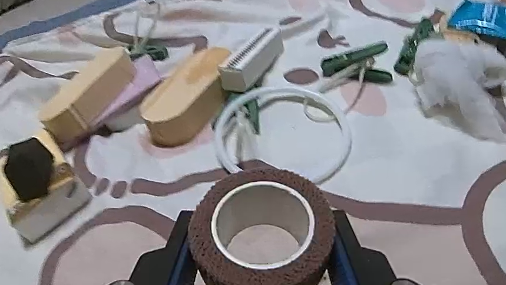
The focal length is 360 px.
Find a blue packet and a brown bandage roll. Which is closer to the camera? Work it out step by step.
Blue packet: pixel (489, 19), depth: about 25.0 cm
Brown bandage roll: pixel (286, 200), depth: about 10.8 cm
Comparison: 10.8 < 25.0
Closer to the camera: brown bandage roll
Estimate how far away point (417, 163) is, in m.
0.189
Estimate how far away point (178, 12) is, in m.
0.346
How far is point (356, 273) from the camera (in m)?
0.082
